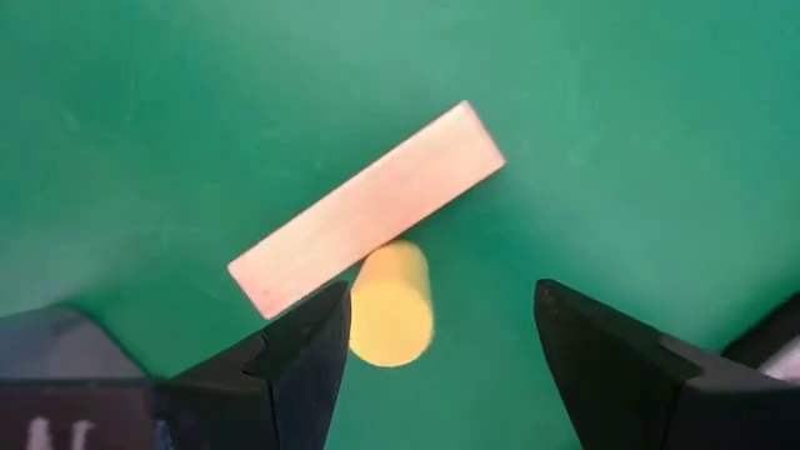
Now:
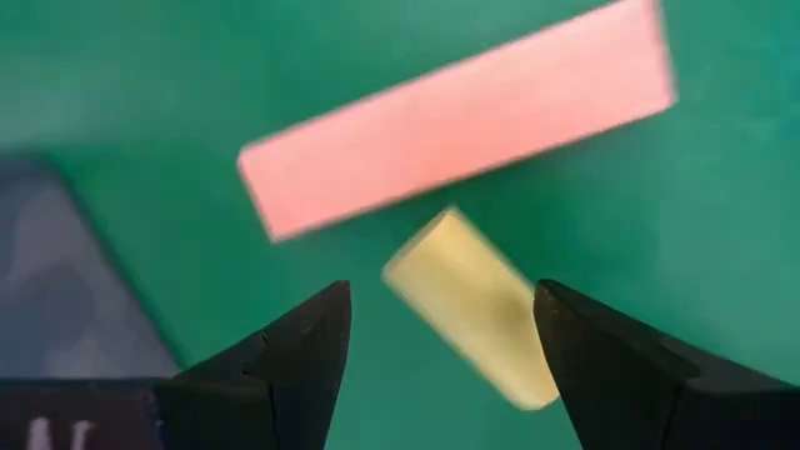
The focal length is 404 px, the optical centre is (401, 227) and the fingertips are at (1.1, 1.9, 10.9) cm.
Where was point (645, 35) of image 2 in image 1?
[472, 127]
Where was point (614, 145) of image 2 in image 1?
[481, 195]
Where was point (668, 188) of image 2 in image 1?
[525, 215]
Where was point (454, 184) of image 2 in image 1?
[388, 245]
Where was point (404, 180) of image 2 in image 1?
[349, 255]
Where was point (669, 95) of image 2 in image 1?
[499, 159]
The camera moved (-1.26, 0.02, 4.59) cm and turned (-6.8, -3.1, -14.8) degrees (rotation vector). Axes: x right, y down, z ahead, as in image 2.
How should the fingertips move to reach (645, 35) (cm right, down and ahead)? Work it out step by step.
In image 1: (472, 127)
Lens distortion: small
Without the rotation = (472, 127) rotated by (6.8, 3.1, 14.8) degrees = (528, 99)
Disparity in x = 528 − 645 = -117 px
Pixels from centre = 528 − 401 = 127 px
Depth = (focal length × move right − pixels from centre × move ahead) / disparity = (404 × (-1.26) − 127 × 4.59) / (-117) = (-509.04 − 582.93) / (-117) = -1091.97 / (-117) = 9.3 cm
Right of the camera = (x − centre x) × depth / focal length = (645 − 401) × 9.3 / 404 = 5.6 cm
Down from the camera = (y − centre y) × depth / focal length = (35 − 227) × 9.3 / 404 = -4.4 cm
From the fingertips = (right, down, depth) − fingertips = (5.6, -4.4, 9.3) − (1.1, 1.9, 10.9) = (4.5, -6.3, -1.6) cm
If I closed now, would that point be between the fingertips? no
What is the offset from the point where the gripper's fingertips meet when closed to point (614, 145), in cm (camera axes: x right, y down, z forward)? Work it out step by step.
In image 1: (481, 195)
Lens distortion: small
Without the rotation = (481, 195) rotated by (6.8, 3.1, 14.8) degrees = (517, 171)
Disparity in x = 517 − 614 = -97 px
Pixels from centre = 517 − 401 = 116 px
Depth = (focal length × move right − pixels from centre × move ahead) / disparity = (404 × (-1.26) − 116 × 4.59) / (-97) = (-509.04 − 532.44) / (-97) = -1041.48 / (-97) = 10.7 cm
Right of the camera = (x − centre x) × depth / focal length = (614 − 401) × 10.7 / 404 = 5.6 cm
Down from the camera = (y − centre y) × depth / focal length = (145 − 227) × 10.7 / 404 = -2.2 cm
From the fingertips = (right, down, depth) − fingertips = (5.6, -2.2, 10.7) − (1.1, 1.9, 10.9) = (4.5, -4.1, -0.2) cm
If I closed now, would that point be between the fingertips? no
